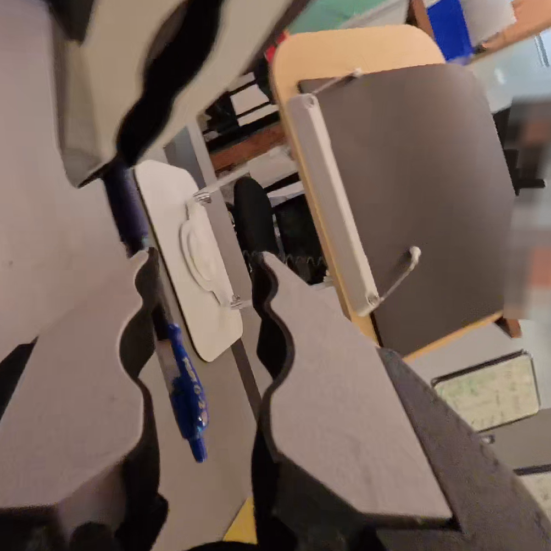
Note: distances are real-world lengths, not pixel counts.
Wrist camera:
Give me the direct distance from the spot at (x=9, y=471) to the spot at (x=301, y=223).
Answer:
2265 millimetres
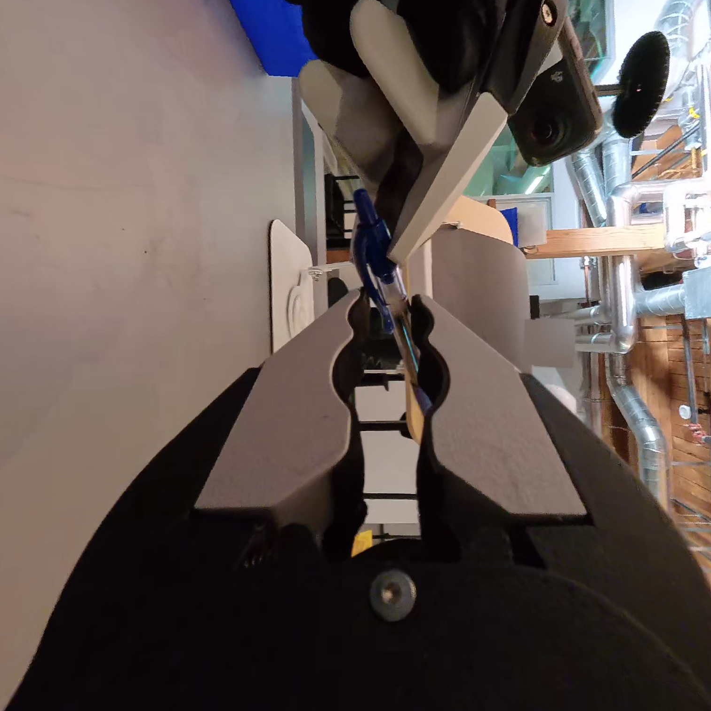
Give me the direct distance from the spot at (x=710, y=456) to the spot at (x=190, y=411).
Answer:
4468 millimetres
